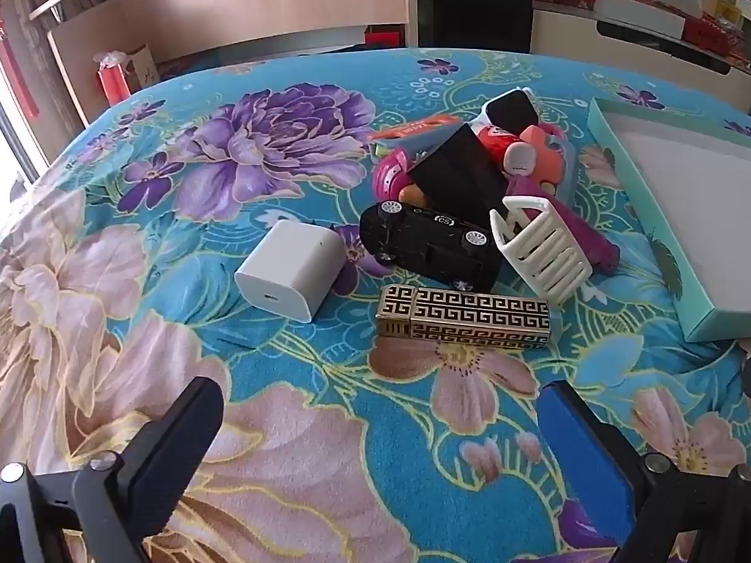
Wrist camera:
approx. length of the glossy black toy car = 7.4cm
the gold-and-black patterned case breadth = 2.3cm
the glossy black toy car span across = 3.3cm
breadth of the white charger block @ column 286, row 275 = 4.3cm
